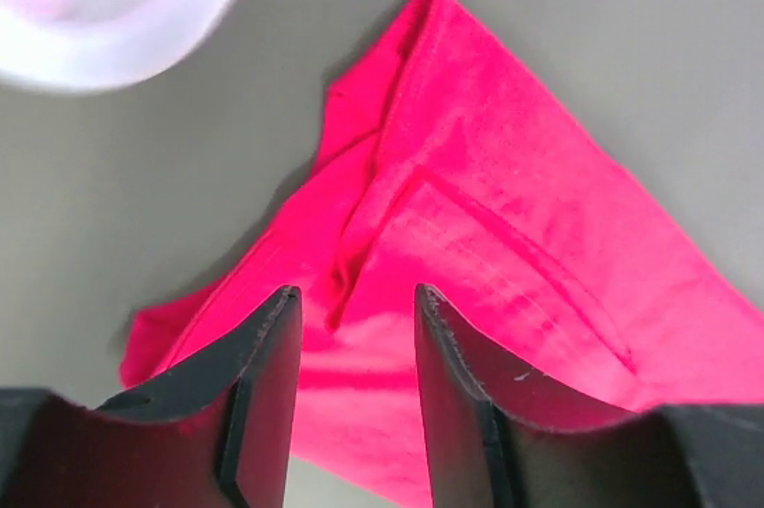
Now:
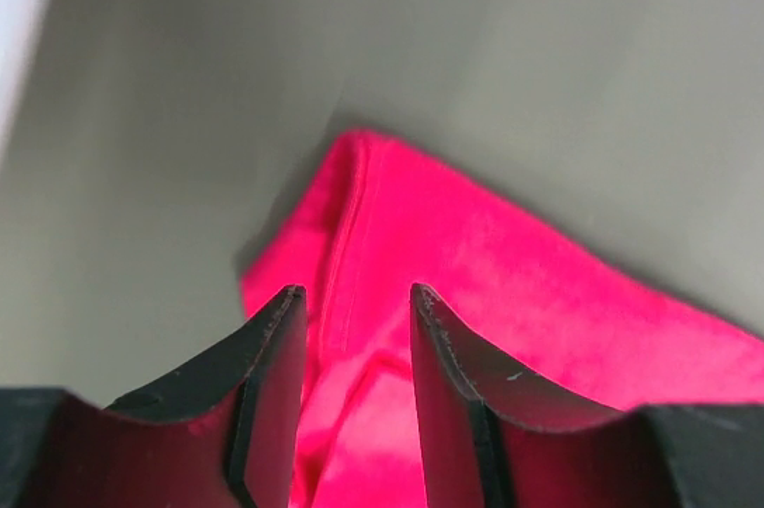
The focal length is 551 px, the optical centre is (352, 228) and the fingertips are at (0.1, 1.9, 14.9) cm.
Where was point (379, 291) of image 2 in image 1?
[431, 121]
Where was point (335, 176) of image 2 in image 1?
[405, 30]
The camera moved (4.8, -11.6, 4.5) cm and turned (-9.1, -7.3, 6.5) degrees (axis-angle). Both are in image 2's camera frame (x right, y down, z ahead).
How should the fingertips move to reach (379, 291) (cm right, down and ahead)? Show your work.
In image 1: (431, 121)
Lens distortion: small
Corrected for the turn = (431, 121) rotated by (9.1, 7.3, -6.5) degrees = (491, 9)
Parallax in y = 9 - 291 = -282 px
Pixels from centre = 9 - 228 = -219 px
Depth = (focal length * move down - pixels from centre * move ahead) / parallax = (551 * (-11.6) - (-219) * 4.5) / (-282) = (-6391.6 - (-985.5)) / (-282) = -5406.1 / (-282) = 19.2 cm
Right of the camera = (x - centre x) * depth / focal length = (379 - 352) * 19.2 / 551 = 0.9 cm
Down from the camera = (y - centre y) * depth / focal length = (291 - 228) * 19.2 / 551 = 2.2 cm
Offset = (right, down, depth) - fingertips = (0.9, 2.2, 19.2) - (0.1, 1.9, 14.9) = (0.8, 0.3, 4.3) cm
Would closing now pinch that exact spot? no
